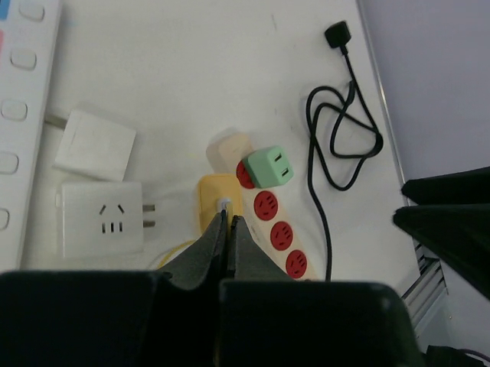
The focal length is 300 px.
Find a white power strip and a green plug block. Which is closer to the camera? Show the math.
White power strip: at (29, 22), depth ~ 23.6 cm
Green plug block: at (268, 166), depth ~ 31.6 cm
Compare the depths: 23.6 < 31.6
Closer: white power strip
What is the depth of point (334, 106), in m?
0.49
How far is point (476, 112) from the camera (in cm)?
54.3
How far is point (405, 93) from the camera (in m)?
0.63
